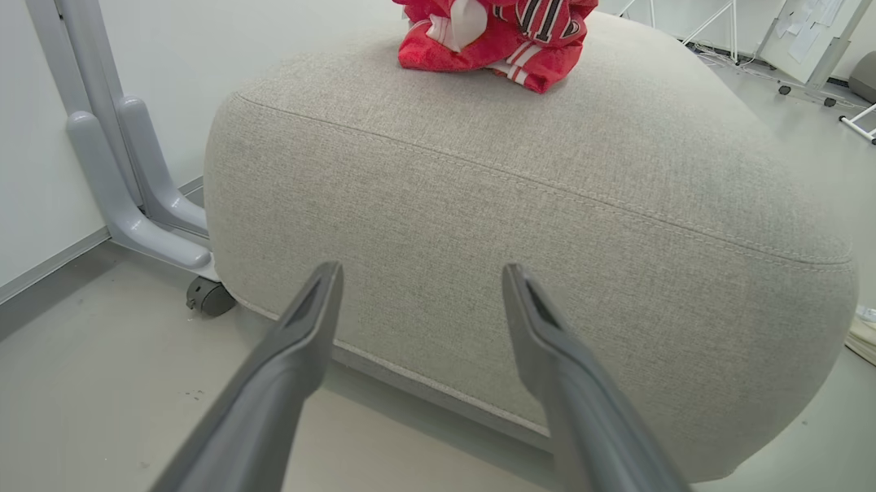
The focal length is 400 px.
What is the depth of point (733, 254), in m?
0.24
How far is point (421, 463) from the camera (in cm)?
41.3
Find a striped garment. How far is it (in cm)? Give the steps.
Location: (496, 23)
Edges: (407, 33), (586, 33)
Span in the image = 586 - 407 = 179 px
True span ~ 14.7 cm
Distance from the camera = focal length * true span / span in the image = 400 * 14.7 / 179 = 32.8 cm
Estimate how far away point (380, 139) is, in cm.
29.1
